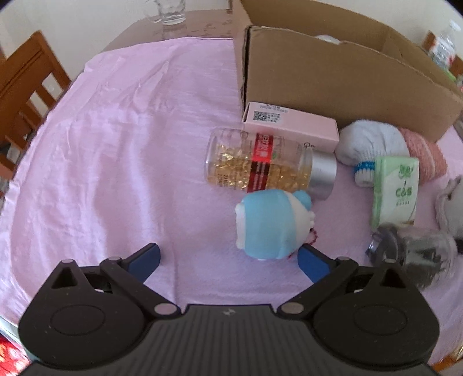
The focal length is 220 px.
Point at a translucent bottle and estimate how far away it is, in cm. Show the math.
Pixel: (249, 162)
Edges: (206, 154), (335, 176)
Size in the image = sqrt((335 - 206)**2 + (176 - 154)**2) = 131 px
Real size ~ 9.0 cm
Distance = focal length * real size / size in the image = 220 * 9.0 / 131 = 15.1 cm
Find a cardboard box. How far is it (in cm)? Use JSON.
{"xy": [314, 131], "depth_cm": 15.5}
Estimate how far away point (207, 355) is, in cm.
4.1
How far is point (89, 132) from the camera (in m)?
0.21
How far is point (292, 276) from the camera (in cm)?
14.1
